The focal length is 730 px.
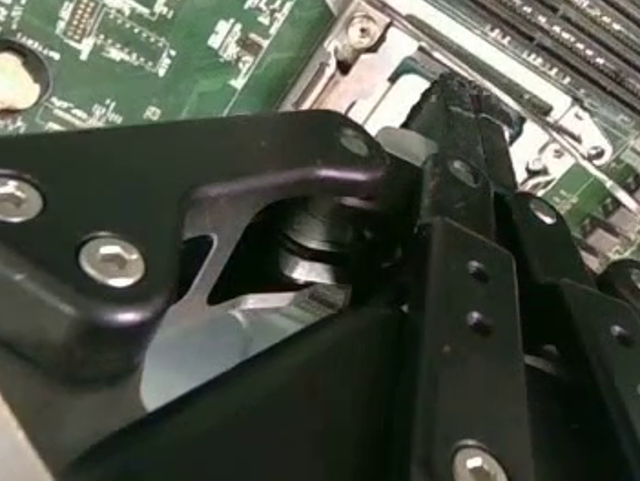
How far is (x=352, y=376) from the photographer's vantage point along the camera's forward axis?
78 millimetres

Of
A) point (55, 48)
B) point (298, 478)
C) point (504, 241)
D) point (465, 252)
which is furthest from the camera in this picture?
point (55, 48)

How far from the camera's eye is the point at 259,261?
0.360ft

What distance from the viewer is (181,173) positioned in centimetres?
8.8

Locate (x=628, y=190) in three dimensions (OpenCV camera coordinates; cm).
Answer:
(9.7, -1.5, 21.8)

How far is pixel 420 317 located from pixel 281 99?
0.473ft

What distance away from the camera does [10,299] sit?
69 millimetres

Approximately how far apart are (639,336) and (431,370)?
1.37 inches

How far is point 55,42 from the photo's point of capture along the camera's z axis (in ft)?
0.71

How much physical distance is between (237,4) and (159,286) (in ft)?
0.47

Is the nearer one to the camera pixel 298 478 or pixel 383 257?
pixel 298 478

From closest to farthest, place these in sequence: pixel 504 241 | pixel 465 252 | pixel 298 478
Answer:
pixel 298 478, pixel 465 252, pixel 504 241

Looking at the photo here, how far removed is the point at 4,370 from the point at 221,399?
0.065 feet

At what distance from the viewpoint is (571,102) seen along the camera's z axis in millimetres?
204

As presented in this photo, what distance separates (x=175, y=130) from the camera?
0.309 ft

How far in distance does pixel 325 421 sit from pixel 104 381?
0.02 m

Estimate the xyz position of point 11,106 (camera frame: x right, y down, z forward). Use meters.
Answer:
(-0.092, -0.041, 0.225)

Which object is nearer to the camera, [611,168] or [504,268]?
[504,268]

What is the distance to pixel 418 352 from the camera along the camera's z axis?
7.6cm

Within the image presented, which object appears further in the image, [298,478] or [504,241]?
[504,241]

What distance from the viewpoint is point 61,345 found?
0.07m

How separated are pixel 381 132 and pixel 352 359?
59mm

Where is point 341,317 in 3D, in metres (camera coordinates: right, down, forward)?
(0.003, 0.009, 0.086)
